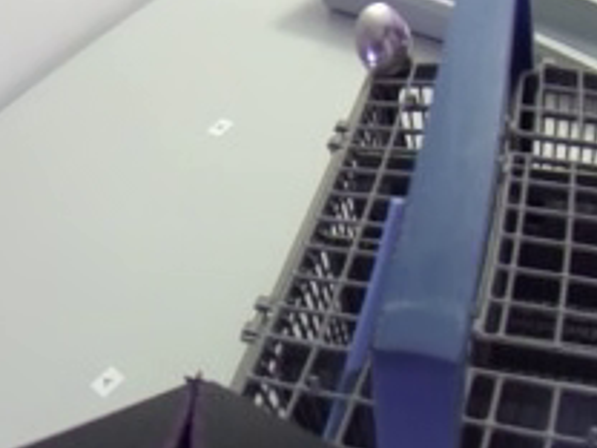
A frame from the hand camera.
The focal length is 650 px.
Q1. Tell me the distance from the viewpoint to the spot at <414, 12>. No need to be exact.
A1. 52 centimeters

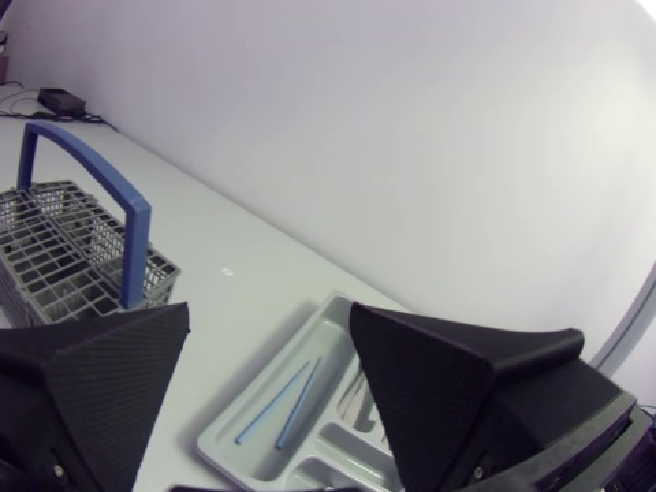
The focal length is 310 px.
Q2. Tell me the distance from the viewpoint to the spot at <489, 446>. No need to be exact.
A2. 5 centimeters

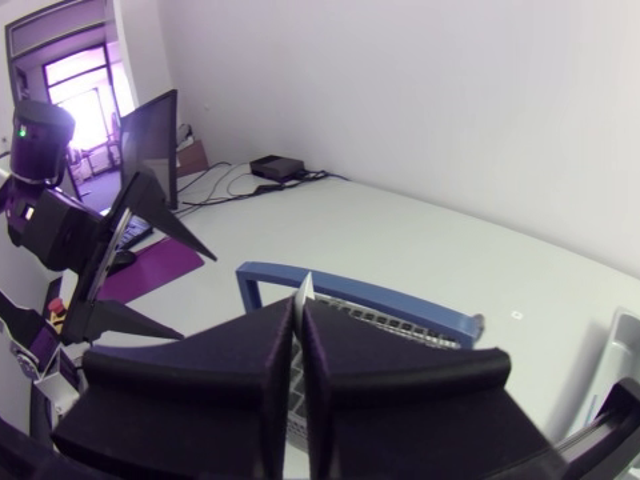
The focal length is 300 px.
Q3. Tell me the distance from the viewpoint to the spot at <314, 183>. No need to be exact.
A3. 105 centimeters

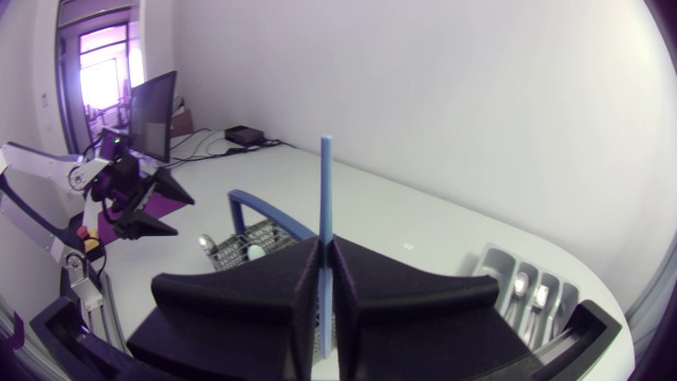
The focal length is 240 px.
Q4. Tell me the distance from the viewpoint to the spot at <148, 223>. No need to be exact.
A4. 28 centimeters

